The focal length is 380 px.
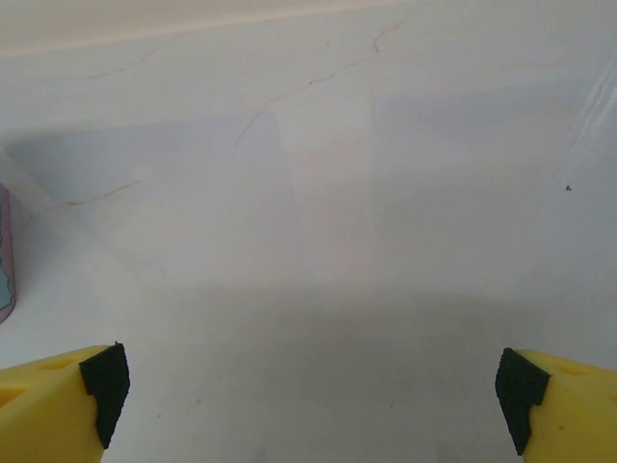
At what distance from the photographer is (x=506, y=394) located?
9.1 centimetres

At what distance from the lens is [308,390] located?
151 millimetres

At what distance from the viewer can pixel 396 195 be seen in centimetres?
20.8

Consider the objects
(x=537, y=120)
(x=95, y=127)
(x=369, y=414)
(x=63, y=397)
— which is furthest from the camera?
(x=95, y=127)

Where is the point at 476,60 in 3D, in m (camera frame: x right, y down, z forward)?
(0.125, -0.126, 0.276)

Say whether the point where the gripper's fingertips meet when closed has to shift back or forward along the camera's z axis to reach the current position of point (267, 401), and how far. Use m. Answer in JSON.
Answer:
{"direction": "forward", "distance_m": 0.057}

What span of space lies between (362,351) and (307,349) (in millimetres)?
24

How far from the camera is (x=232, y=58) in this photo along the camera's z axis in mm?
332

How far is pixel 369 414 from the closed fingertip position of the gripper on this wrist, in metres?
0.064

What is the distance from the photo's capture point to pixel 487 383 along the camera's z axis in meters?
0.143

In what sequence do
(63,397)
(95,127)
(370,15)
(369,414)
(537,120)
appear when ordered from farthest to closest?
(370,15)
(95,127)
(537,120)
(369,414)
(63,397)

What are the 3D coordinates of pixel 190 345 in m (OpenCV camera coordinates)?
(-0.052, 0.052, 0.170)

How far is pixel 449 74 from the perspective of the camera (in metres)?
0.270

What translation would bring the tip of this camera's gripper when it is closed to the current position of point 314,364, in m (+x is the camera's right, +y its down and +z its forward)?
(0.002, 0.022, 0.063)

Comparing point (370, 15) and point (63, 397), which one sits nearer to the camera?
point (63, 397)

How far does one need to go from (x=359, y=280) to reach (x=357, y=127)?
0.375ft

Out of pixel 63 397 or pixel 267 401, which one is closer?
pixel 63 397

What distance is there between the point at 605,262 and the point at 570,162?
6.5 centimetres

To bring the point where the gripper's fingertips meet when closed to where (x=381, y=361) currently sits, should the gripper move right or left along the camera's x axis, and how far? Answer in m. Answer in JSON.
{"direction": "right", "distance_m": 0.029}

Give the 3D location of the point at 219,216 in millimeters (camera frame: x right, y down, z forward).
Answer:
(-50, -9, 217)

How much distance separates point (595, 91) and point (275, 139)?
0.205 m

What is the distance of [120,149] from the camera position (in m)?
0.272

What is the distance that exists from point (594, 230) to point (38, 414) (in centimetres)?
21.6

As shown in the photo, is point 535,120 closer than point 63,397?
No

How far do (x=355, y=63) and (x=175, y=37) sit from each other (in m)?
0.197

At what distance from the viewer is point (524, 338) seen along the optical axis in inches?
5.95

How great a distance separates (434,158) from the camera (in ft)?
0.724
